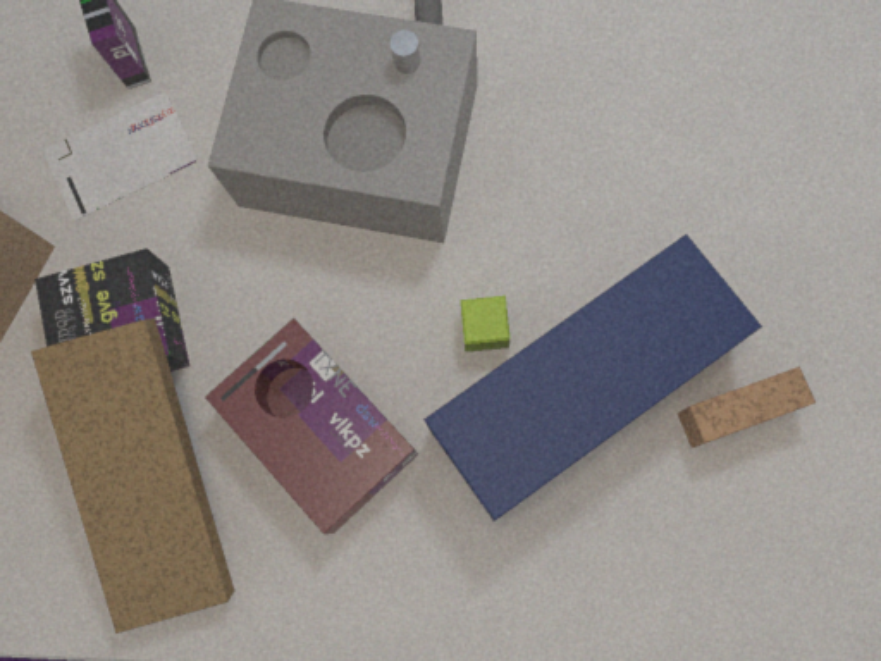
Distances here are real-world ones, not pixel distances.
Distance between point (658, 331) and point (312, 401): 18.9cm
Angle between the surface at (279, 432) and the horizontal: 0°
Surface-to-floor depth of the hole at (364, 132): 1.2cm
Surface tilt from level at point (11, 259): 90°
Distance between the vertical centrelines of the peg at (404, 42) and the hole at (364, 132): 4.8cm
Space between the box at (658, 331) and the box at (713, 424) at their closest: 1.1cm
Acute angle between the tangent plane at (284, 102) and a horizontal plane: 0°
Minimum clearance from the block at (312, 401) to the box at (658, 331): 1.3cm
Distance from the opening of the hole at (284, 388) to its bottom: 3.0cm
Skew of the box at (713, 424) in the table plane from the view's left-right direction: 19°
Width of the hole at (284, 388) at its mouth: 3.3cm
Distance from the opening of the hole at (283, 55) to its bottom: 0.7cm
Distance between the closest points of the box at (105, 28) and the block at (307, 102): 7.6cm
